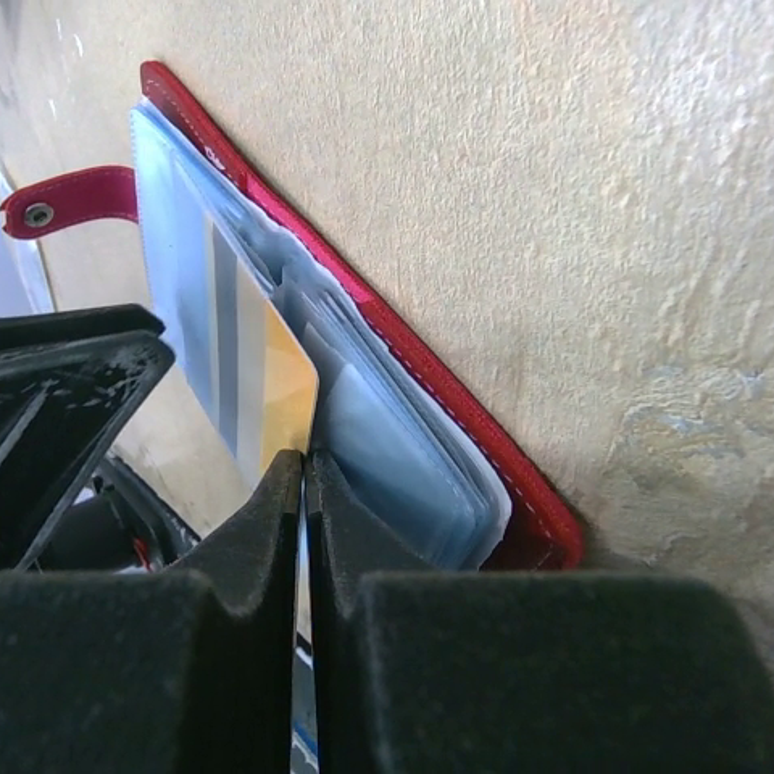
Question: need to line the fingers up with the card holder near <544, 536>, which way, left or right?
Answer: right

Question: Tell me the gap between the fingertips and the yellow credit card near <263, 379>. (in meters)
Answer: 0.022 m

